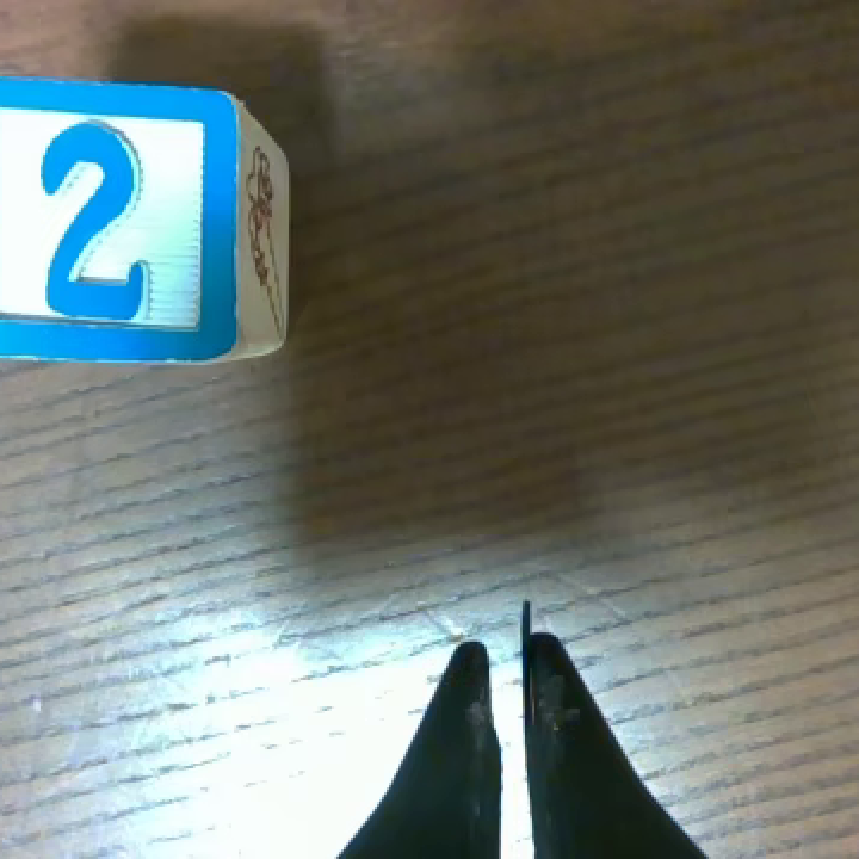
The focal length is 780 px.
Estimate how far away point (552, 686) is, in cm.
7.9
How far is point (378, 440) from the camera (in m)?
0.118
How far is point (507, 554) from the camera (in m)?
0.122
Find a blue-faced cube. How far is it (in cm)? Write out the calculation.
Position in the image: (125, 175)
Edge pixels: (124, 84), (124, 361)
Size in the image = 361 - 84 = 277 px
Real size: about 3.0 cm
Depth = focal length * real size / size in the image = 780 * 3.0 / 277 = 8.4 cm
